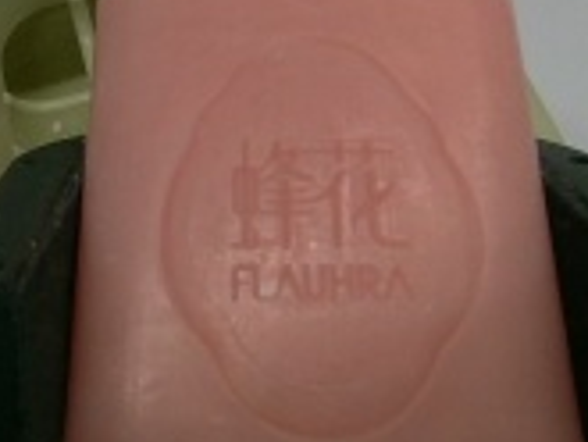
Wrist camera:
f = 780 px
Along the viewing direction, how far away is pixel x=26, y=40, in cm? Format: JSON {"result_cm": 12.5}
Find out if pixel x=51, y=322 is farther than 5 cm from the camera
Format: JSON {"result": true}
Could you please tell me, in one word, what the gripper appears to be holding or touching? Soap
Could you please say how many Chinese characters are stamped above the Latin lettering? There are two Chinese characters.
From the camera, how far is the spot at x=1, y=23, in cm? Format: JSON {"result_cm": 11.9}
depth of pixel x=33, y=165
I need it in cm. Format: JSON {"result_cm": 9.0}
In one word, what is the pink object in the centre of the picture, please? Soap
